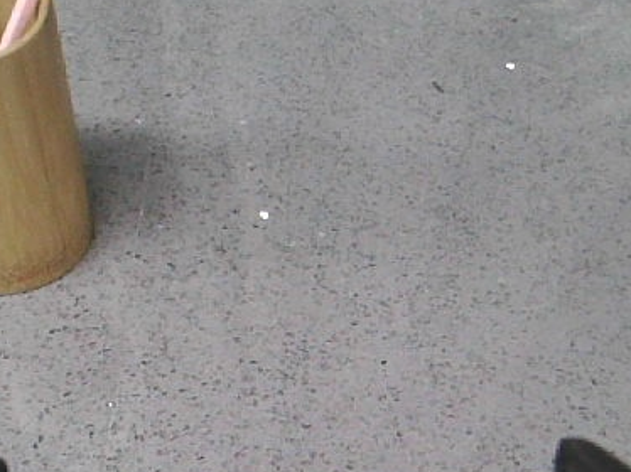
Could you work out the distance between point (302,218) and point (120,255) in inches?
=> approx. 3.8 inches
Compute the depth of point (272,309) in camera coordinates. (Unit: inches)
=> approx. 15.5 inches
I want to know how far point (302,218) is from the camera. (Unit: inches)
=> approx. 17.2 inches
